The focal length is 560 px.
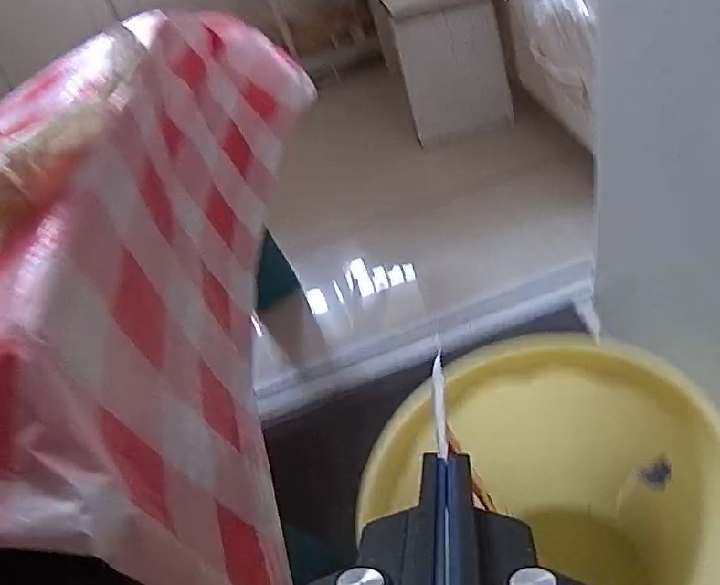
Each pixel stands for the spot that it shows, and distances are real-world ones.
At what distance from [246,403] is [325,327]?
0.310 metres

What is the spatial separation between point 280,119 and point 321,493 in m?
0.468

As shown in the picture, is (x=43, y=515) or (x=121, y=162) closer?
(x=43, y=515)

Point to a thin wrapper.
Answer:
[440, 400]

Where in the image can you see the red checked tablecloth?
(82, 318)

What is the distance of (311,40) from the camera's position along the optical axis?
119.9cm

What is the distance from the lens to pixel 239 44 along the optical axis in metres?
0.664

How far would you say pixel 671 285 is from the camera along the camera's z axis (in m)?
0.347

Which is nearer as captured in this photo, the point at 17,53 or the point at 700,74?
the point at 700,74

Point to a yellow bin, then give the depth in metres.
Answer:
(557,455), 0.385 metres

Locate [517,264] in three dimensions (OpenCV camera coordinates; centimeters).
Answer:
(20.7, -3.8, 72.3)

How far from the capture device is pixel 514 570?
0.084 meters

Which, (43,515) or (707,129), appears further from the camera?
(707,129)

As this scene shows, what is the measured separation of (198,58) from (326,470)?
479 mm

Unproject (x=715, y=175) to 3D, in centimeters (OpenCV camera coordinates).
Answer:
(18.6, -6.7, 25.2)

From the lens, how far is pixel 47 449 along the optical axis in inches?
7.32

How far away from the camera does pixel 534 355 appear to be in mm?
330

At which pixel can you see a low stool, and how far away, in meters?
[448,35], 0.826 meters

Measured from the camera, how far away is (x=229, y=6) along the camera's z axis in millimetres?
1292

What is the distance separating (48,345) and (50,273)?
1.50 inches

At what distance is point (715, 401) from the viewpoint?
32.5 cm
